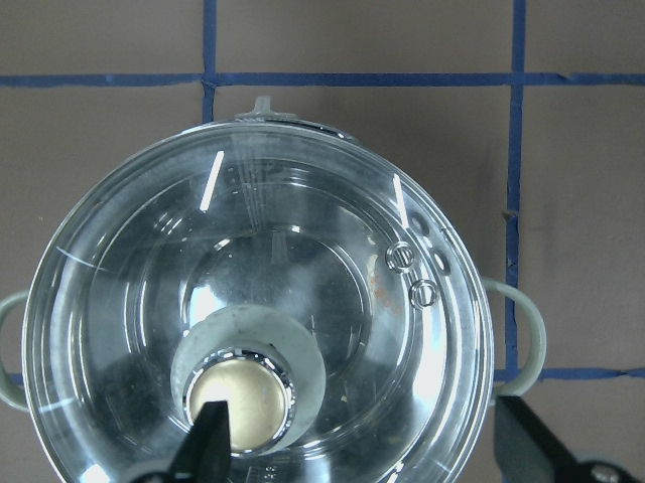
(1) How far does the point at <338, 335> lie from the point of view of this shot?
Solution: Approximately 33.5cm.
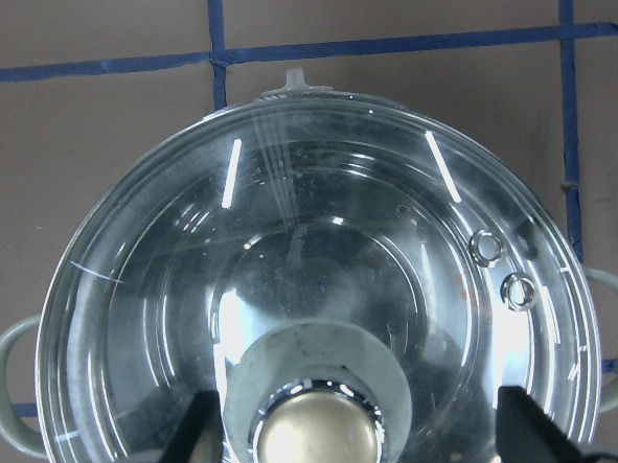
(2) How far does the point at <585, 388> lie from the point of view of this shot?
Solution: Approximately 20.9cm.
